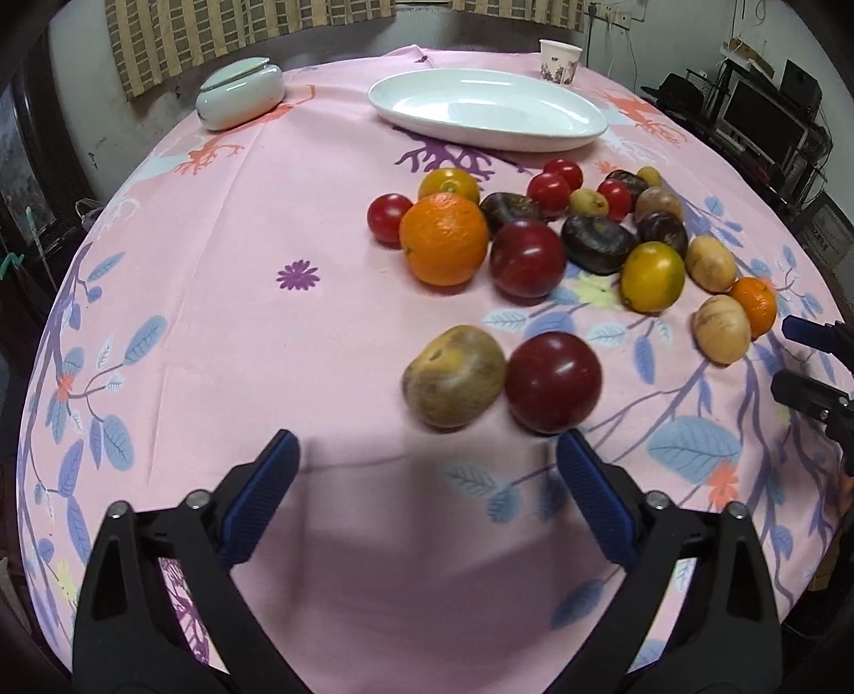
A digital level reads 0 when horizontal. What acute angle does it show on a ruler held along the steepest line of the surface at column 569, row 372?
18°.
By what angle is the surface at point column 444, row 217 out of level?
20°.
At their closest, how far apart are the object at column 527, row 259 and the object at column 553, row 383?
4 cm.
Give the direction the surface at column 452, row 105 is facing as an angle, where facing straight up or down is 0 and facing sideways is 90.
2°.
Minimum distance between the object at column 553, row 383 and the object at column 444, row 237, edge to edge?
5 cm.
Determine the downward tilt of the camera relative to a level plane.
61°.
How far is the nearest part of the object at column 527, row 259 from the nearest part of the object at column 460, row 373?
4 cm.
